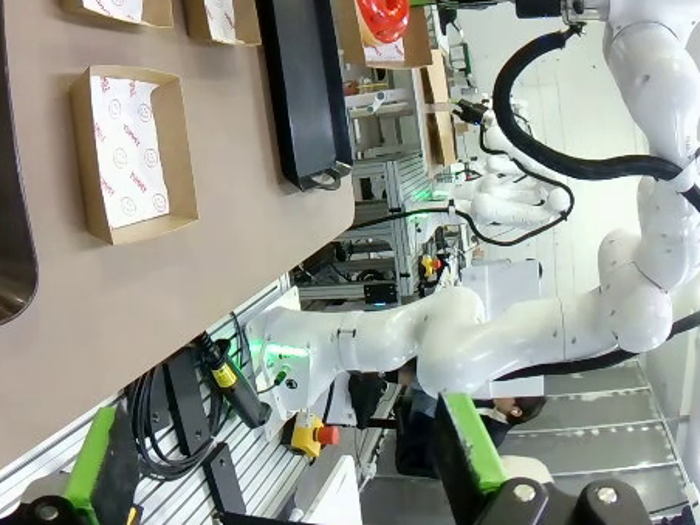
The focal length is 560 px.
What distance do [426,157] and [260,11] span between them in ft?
5.370

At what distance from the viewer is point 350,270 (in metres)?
2.672

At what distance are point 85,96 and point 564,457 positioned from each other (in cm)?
414.9

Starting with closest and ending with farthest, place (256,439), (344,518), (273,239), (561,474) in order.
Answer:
1. (273,239)
2. (256,439)
3. (344,518)
4. (561,474)

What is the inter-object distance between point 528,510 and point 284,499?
1082 mm

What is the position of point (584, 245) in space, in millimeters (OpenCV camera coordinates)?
(1976, -122, 4440)

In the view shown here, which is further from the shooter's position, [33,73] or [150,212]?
[150,212]

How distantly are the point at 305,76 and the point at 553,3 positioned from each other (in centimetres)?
46.5

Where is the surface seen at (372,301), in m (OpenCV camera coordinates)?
(0.104, 0.178, 2.565)

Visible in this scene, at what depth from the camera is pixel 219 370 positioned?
0.817 m

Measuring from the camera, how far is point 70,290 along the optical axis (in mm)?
397

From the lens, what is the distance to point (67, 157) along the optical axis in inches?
15.62

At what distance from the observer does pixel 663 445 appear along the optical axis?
3516 millimetres

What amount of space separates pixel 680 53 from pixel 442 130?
1.915 metres

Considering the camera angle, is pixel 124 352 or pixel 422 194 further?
pixel 422 194

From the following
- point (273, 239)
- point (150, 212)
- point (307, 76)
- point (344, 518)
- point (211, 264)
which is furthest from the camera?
point (344, 518)

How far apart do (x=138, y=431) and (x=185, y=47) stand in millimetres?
465

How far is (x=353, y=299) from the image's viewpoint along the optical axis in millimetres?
2545

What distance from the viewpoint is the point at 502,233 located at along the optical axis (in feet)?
8.510

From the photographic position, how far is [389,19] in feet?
1.679

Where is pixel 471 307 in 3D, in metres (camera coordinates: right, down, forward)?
(0.213, 0.079, 0.963)

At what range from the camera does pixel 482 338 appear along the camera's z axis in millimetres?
875

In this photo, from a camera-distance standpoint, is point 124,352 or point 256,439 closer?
point 124,352
